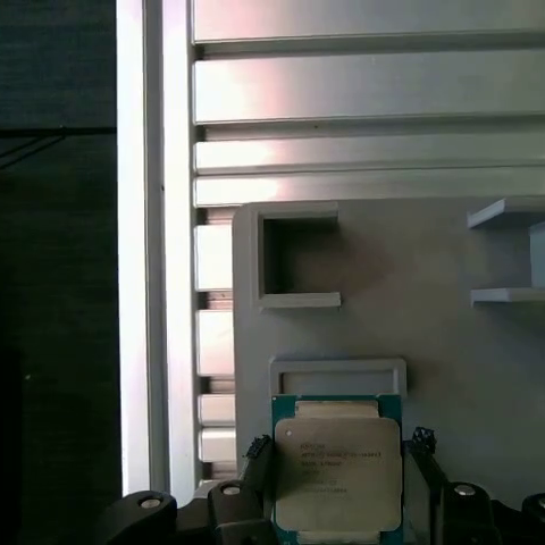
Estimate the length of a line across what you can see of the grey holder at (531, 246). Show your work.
Actual span: about 3.8 cm
Opposite edges: (530, 198), (534, 300)
Span in the image = sqrt((534 - 530)^2 + (300 - 198)^2) = 102 px
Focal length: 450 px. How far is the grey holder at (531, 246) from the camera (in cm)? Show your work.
Distance from the camera = focal length * actual span / span in the image = 450 * 3.8 / 102 = 16.8 cm
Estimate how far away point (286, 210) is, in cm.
17.0
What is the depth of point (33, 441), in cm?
105.6
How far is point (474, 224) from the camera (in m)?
0.197
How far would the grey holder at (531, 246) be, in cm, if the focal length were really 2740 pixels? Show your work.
Distance from the camera = focal length * actual span / span in the image = 2740 * 3.8 / 102 = 102.1 cm
